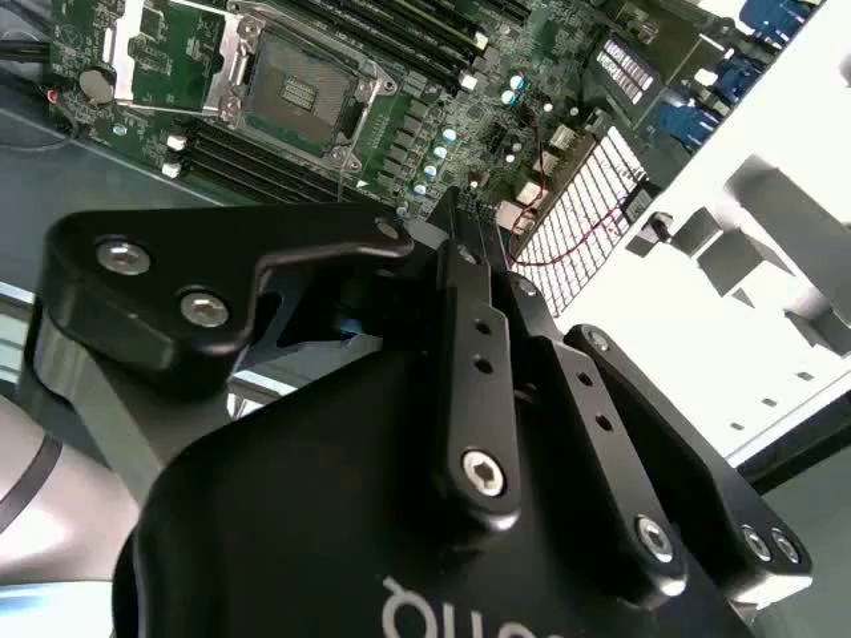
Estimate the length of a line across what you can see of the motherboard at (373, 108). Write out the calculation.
Real size: about 31.8 cm
Edge pixels: (63, 108), (576, 108)
Size in the image = 576 - 63 = 513 px
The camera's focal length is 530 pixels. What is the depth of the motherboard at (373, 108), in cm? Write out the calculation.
Distance = focal length * real size / size in the image = 530 * 31.8 / 513 = 32.9 cm
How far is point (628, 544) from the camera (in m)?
0.070
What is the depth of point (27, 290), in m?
0.236
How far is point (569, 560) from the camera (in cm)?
7.4
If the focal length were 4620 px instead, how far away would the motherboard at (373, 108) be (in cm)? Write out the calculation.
Distance = focal length * real size / size in the image = 4620 * 31.8 / 513 = 286.4 cm
